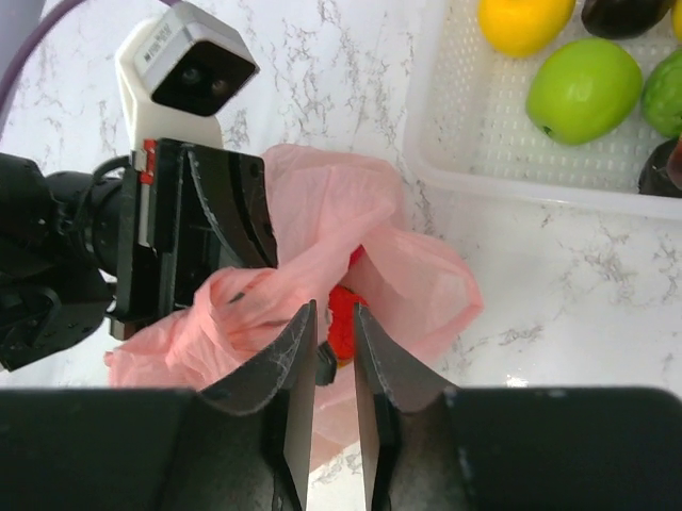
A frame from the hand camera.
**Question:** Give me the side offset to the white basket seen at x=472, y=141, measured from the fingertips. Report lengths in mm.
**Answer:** 136 millimeters right.

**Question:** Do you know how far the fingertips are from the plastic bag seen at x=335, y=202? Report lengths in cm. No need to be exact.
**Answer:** 8 centimeters.

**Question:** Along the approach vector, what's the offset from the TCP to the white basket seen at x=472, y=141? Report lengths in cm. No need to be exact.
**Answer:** 27 centimeters.

